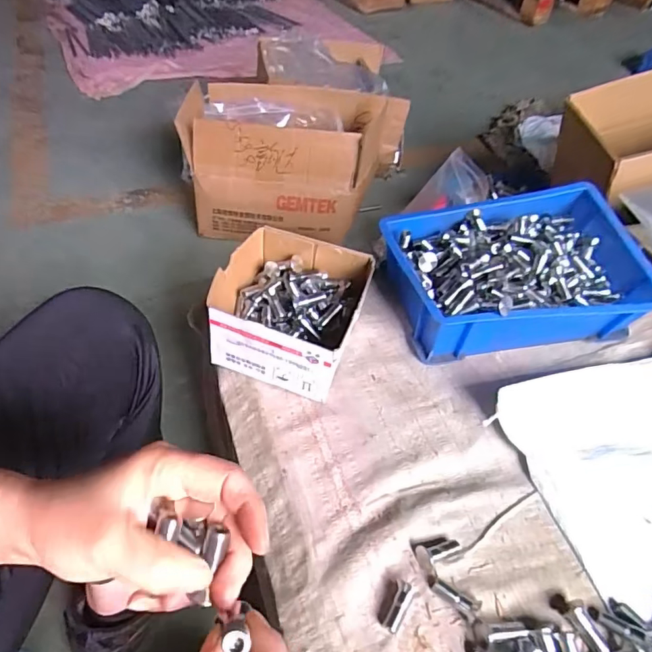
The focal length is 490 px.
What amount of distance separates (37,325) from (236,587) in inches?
12.55

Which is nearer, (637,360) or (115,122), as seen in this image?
(637,360)

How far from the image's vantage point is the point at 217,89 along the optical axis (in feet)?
3.86

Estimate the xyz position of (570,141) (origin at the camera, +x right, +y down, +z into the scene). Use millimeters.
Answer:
(478, -365, 1060)

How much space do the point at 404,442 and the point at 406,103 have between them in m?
0.99

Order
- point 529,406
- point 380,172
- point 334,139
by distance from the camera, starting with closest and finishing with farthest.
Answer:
point 529,406 → point 334,139 → point 380,172

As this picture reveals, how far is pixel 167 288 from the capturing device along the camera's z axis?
3.491ft

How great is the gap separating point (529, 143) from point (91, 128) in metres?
1.35

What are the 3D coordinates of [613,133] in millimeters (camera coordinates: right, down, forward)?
(552, -374, 1051)

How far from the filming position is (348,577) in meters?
0.38

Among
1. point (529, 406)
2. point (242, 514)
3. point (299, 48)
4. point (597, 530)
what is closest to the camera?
point (242, 514)

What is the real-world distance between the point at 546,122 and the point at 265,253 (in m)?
1.36

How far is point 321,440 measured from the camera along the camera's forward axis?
0.47 m

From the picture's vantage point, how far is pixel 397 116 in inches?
49.10

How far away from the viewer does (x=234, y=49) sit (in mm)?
2031

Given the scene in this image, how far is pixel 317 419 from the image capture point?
0.49 m

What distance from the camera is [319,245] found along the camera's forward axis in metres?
0.55

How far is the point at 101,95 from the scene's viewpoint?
5.798 ft

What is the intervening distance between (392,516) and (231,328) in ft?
0.72

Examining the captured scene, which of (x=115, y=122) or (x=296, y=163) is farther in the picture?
(x=115, y=122)

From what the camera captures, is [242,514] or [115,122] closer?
[242,514]

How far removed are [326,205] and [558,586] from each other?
844 millimetres

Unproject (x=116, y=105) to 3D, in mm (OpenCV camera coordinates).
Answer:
(-726, -760, 1656)
